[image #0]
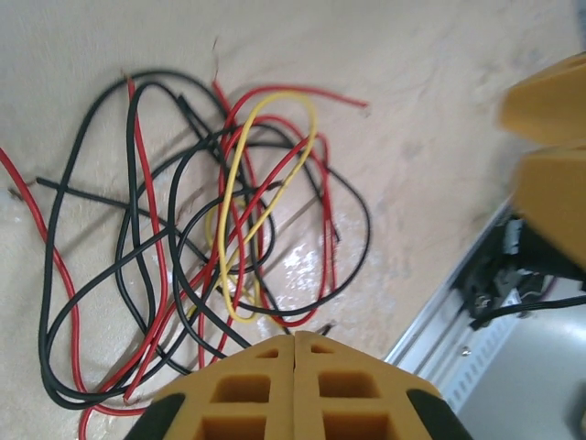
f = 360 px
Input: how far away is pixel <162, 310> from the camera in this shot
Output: Maybe 0.192 m.
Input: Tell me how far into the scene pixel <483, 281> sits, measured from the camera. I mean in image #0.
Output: 0.349 m or so.
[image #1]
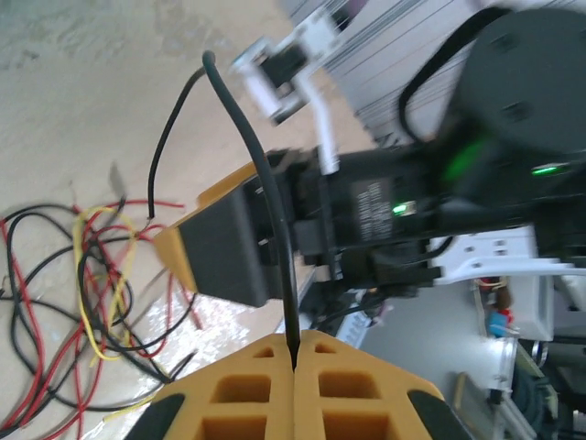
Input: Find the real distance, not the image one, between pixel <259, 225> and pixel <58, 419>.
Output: I'd say 0.258 m.
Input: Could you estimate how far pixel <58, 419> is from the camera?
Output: Roughly 0.283 m.
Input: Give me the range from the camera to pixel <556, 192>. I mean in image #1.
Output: Roughly 0.156 m.
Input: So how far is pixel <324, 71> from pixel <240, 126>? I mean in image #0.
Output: The distance is about 0.080 m.
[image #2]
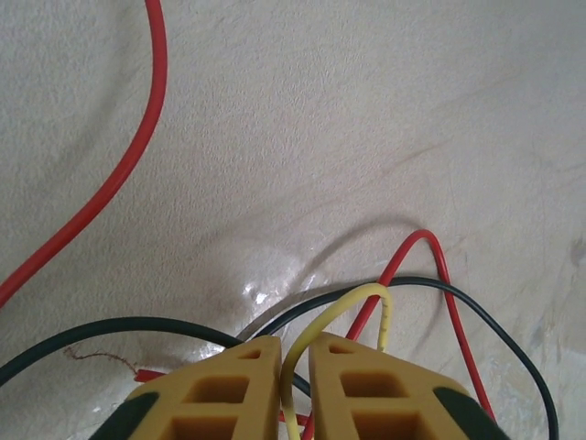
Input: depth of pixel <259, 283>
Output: That's 0.113 m.
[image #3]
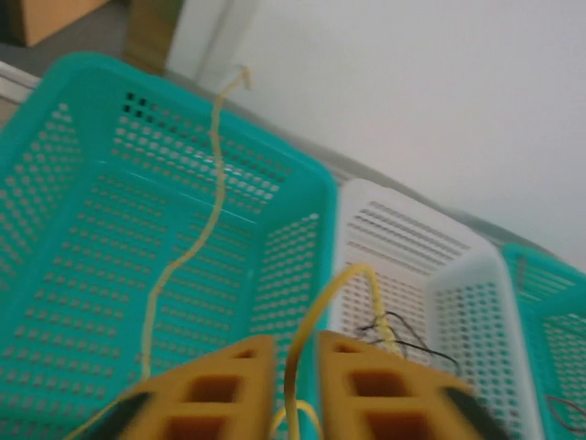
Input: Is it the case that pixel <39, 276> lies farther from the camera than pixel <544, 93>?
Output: nope
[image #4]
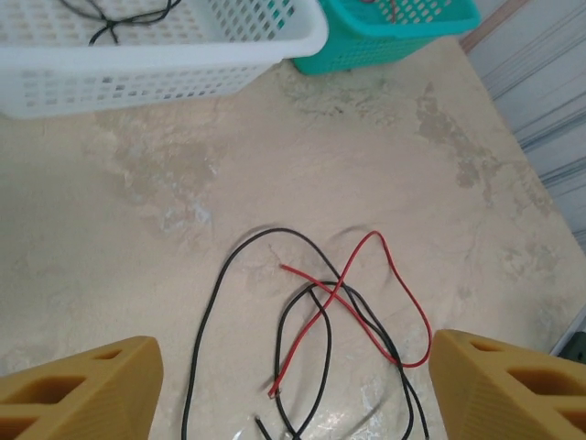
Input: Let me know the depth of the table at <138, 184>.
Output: About 0.276 m from the camera.
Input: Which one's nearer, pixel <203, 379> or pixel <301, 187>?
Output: The nearer one is pixel <203, 379>.
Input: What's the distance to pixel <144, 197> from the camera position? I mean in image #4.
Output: 0.275 m or so.
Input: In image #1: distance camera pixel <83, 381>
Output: It's 0.298 m away.
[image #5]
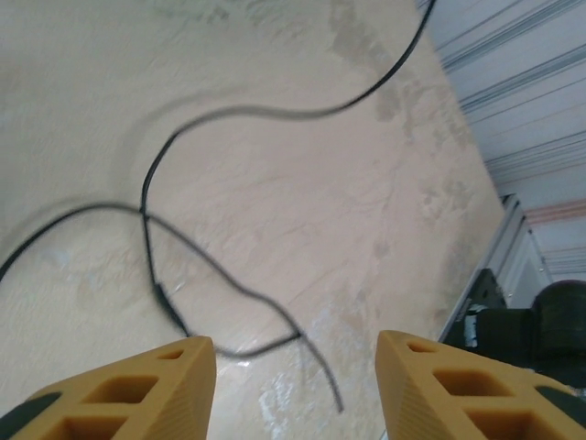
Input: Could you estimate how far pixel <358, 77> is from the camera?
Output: Around 0.390 m.
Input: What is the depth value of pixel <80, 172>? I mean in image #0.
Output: 0.175 m from the camera.
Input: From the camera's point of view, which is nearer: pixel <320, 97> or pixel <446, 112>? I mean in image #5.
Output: That would be pixel <320, 97>.
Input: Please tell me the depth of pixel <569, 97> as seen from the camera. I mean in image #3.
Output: Close to 0.364 m.
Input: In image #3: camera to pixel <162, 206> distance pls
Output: Close to 0.371 m.
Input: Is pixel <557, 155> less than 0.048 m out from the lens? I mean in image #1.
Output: nope
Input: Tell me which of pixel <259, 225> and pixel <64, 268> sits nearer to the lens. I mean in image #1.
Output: Pixel <259, 225> is nearer.
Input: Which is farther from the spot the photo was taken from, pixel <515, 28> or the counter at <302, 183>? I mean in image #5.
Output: Farther: pixel <515, 28>
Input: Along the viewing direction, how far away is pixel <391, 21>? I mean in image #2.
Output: The camera is 0.124 m from pixel <391, 21>.
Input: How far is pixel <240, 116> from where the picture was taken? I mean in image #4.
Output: Approximately 0.346 m.
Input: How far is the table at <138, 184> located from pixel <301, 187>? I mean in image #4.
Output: About 0.149 m, straight-line.
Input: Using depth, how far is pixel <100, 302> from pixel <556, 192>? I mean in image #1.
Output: ~0.341 m
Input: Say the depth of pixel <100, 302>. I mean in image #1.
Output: I'd say 0.318 m.
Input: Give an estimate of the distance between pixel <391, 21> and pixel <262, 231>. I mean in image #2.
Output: Looks like 0.086 m.
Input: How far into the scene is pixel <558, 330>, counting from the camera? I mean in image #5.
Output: About 0.326 m from the camera.
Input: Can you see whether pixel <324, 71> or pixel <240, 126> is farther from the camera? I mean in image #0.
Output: That's pixel <324, 71>.
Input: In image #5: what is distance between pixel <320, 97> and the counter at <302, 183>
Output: Approximately 0.096 m.
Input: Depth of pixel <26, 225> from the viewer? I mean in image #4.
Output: Close to 0.232 m.
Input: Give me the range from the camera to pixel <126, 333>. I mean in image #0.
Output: Looks like 0.193 m.
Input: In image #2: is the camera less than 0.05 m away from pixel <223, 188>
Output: nope
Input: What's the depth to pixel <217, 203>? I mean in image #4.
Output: Maybe 0.302 m.
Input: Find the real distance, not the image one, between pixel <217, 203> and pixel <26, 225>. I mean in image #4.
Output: Estimated: 0.133 m.
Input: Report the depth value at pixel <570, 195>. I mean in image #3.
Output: Looks like 0.484 m.
